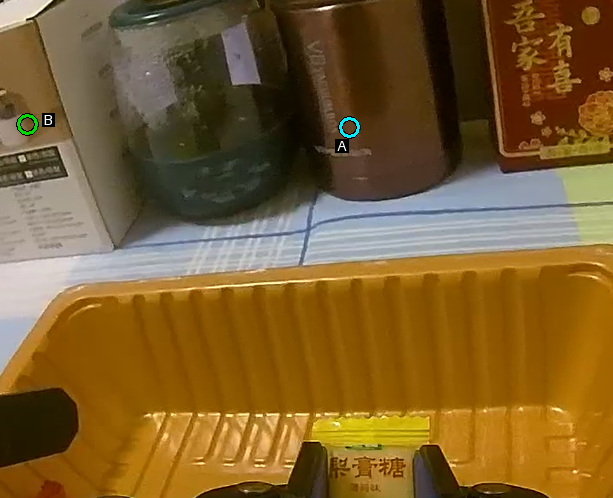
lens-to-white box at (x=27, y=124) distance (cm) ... 40.9
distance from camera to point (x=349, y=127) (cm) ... 41.8
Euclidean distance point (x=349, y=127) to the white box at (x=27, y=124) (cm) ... 21.9
